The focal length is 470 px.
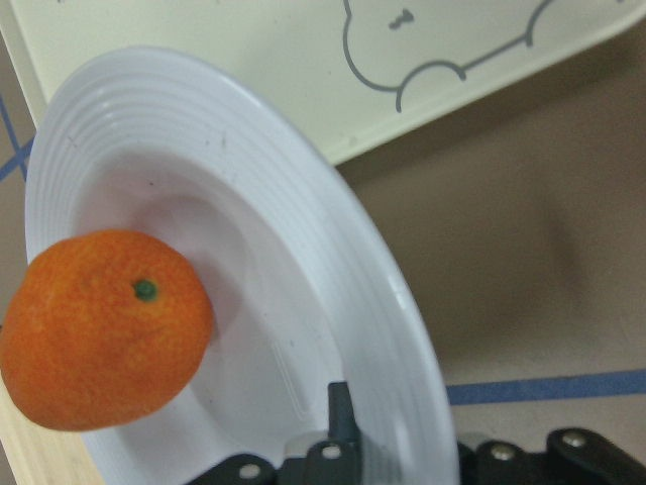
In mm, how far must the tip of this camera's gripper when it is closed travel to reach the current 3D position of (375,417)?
48

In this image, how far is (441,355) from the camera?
0.709 ft

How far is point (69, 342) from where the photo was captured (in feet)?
0.469

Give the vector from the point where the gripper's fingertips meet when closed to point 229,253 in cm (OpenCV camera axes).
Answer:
(-4.6, -5.4, 0.6)

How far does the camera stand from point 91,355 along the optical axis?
14.4 cm

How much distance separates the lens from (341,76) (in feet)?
0.700

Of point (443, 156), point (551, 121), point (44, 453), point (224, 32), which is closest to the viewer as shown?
point (551, 121)

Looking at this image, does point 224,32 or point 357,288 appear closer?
point 357,288

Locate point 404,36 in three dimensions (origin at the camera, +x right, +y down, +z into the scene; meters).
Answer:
(0.033, -0.085, 0.194)

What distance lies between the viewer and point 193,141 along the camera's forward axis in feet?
0.418

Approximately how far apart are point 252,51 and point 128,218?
11.2cm

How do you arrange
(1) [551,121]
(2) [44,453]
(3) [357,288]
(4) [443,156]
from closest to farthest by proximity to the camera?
(3) [357,288] < (1) [551,121] < (4) [443,156] < (2) [44,453]

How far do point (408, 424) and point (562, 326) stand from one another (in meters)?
0.109

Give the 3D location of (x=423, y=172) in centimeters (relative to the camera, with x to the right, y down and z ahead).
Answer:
(4.3, -3.1, 20.4)

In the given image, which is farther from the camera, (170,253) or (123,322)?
(170,253)

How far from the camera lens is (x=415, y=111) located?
0.198 meters

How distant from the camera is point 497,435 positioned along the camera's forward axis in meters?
0.208

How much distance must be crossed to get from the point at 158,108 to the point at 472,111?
120mm

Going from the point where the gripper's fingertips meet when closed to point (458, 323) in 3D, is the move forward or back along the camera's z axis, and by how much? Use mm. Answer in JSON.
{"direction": "forward", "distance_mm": 48}

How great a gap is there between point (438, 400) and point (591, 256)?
110mm

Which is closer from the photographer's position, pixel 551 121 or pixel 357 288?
pixel 357 288

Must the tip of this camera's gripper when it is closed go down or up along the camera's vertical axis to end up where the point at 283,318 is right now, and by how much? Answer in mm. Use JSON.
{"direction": "up", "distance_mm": 32}

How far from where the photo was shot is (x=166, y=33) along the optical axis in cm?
26.8

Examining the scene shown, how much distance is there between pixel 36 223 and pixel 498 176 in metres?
0.191

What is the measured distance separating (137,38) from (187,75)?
197mm

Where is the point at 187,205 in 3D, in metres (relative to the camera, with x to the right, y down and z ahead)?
(-0.048, -0.013, 0.164)

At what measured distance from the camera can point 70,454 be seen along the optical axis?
1.476 feet
